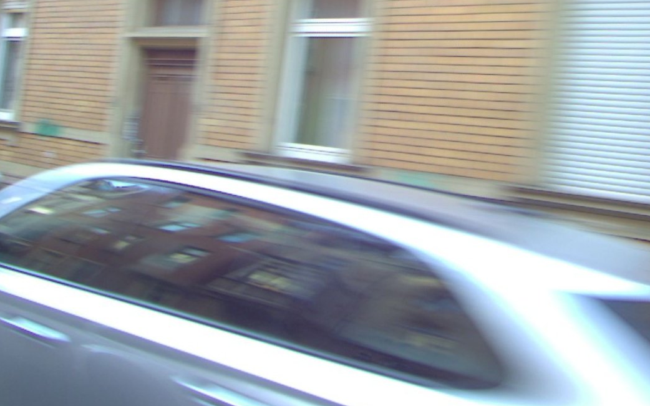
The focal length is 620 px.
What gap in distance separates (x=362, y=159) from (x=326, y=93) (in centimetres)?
139

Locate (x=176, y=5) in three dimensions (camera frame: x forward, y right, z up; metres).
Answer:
(8.20, -1.97, 2.53)

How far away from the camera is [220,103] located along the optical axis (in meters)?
7.18

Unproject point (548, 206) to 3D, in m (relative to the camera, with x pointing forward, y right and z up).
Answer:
(5.05, 1.86, -0.03)

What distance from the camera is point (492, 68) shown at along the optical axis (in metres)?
5.38

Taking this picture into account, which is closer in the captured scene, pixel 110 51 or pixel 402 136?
pixel 402 136

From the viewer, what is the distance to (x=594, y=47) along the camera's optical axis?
16.7 feet

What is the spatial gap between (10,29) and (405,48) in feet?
24.4

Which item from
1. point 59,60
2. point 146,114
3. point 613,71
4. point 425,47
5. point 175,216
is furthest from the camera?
point 59,60

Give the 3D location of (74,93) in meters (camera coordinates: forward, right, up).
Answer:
(8.68, -3.48, 1.46)

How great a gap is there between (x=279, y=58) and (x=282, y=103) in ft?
1.55

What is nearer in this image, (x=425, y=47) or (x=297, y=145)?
(x=425, y=47)

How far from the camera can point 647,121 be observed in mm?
4862

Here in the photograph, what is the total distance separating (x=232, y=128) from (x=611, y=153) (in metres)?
4.02

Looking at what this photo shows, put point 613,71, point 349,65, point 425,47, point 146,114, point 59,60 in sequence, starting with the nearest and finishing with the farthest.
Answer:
point 613,71 < point 425,47 < point 349,65 < point 146,114 < point 59,60

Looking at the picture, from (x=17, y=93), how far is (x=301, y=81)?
15.8ft

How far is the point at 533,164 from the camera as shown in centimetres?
514

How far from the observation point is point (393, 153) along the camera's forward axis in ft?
19.4

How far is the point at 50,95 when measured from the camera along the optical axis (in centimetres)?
898

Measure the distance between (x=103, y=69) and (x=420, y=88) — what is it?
4.71 m

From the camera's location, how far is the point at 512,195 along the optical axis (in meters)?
5.16

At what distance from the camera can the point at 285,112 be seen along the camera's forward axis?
6.88 metres

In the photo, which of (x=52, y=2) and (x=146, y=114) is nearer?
(x=146, y=114)
